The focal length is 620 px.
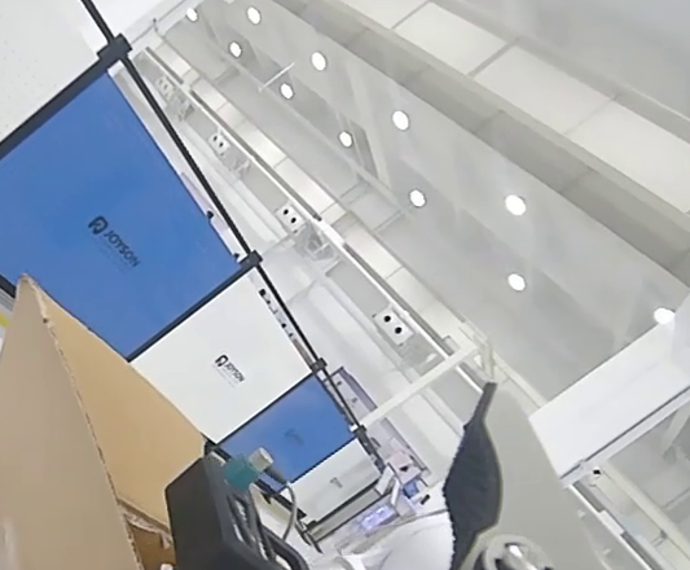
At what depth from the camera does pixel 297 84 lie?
9236 millimetres

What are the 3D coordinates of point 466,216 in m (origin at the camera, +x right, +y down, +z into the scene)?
(1.587, -0.890, 9.196)

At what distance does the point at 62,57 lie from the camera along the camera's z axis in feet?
7.22

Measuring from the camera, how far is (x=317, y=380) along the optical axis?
15.213 ft

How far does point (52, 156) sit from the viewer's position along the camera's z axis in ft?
7.91

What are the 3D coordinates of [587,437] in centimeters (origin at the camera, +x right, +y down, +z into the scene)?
(239.1, 155.1, 680.8)

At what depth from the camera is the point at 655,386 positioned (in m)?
6.78

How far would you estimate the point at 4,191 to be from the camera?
236.0cm

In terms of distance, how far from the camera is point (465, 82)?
7858 mm

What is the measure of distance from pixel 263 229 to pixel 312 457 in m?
3.87

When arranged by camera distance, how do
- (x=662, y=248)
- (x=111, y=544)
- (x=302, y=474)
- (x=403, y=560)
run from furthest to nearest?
1. (x=662, y=248)
2. (x=302, y=474)
3. (x=403, y=560)
4. (x=111, y=544)

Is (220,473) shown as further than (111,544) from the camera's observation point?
Yes

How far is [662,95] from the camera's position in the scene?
7068 millimetres

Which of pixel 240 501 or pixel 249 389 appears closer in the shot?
pixel 240 501

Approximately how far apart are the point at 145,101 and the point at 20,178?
610 mm

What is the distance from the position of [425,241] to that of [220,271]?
20.884 ft

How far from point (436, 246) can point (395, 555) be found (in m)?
9.23

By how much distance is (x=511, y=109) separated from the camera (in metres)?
7.55

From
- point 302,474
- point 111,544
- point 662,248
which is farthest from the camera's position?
point 662,248

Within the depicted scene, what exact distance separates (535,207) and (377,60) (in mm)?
2805

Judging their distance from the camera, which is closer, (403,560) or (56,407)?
(56,407)

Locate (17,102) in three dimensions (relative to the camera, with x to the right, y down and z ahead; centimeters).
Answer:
(-120.9, -70.8, 219.1)

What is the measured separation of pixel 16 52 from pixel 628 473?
9.30 metres
